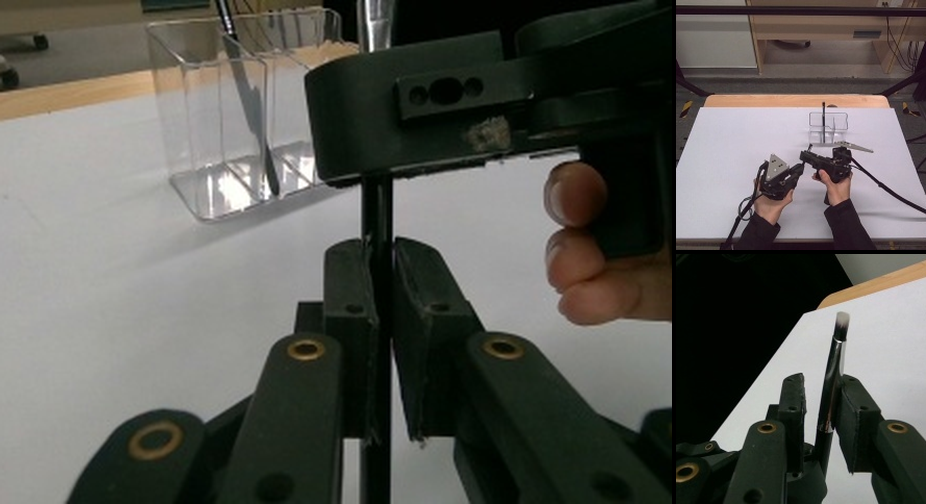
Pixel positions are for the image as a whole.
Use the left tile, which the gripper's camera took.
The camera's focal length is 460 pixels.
Query: What's the distance from my viewpoint to point (477, 213)? (in centimeters) Round it. Tell me briefly.
Result: The depth of point (477, 213) is 34 centimeters.
Query: What depth does the camera see point (41, 221) at? (in centimeters) Round it. Tell me briefly.
Result: Point (41, 221) has a depth from the camera of 27 centimeters.
Query: From the camera, how far is point (446, 423)? (in centimeters) Round it. Tell me briefly.
Result: Along the camera's viewing axis, point (446, 423) is 8 centimeters out.
Query: What is the depth value of the organizer seen at (247, 137)? (in centimeters) Round it. Tell me briefly.
Result: The camera sees the organizer seen at (247, 137) at a depth of 27 centimeters.
Query: Does point (468, 288) lie beyond 60 centimeters of the camera? True or false?
Result: false
Query: How far into the scene is point (15, 450), counting from the camera? (in centimeters) Round it. Tell me briefly.
Result: Point (15, 450) is at a depth of 18 centimeters.
Query: Which has more distance from the camera: point (335, 34) or point (108, 85)? Tell me briefly.
Result: Between point (108, 85) and point (335, 34), the greater distance from the camera belongs to point (108, 85).
